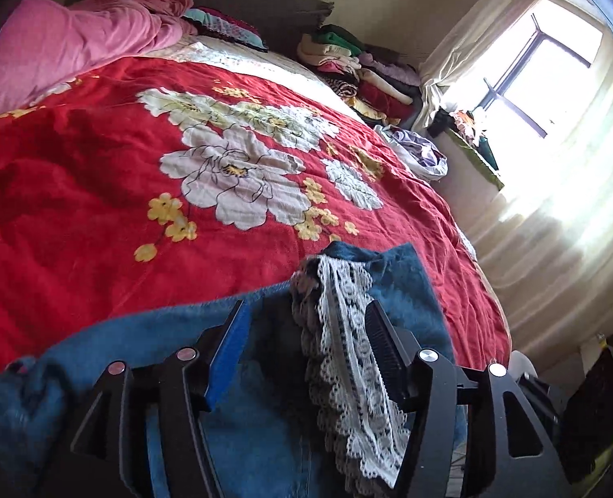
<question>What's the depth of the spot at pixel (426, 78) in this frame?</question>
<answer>1474 mm.</answer>
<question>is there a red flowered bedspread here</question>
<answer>Yes.</answer>
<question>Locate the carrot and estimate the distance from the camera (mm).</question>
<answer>I don't see a carrot.</answer>
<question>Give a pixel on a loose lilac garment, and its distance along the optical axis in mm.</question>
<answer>(420, 150), 1469 mm</answer>
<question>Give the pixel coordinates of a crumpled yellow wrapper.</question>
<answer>There isn't a crumpled yellow wrapper in this view.</answer>
